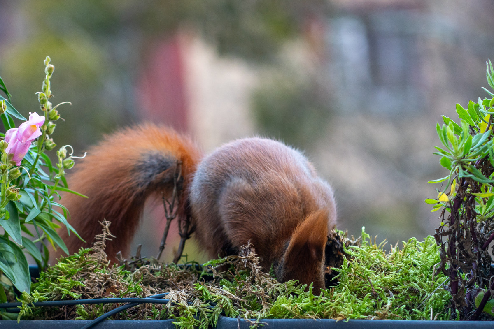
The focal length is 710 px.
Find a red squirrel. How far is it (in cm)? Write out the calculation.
Pixel: (209, 197)
Opposite edges: (69, 175), (334, 218)
Size in the image = sqrt((334 - 69)^2 + (218 - 175)^2) = 268 px
Physical size: about 25.5 cm
Distance = focal length * physical size / size in the image = 710 * 25.5 / 268 = 67.6 cm
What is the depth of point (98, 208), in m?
0.720
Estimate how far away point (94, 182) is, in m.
0.729
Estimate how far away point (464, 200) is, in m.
0.496
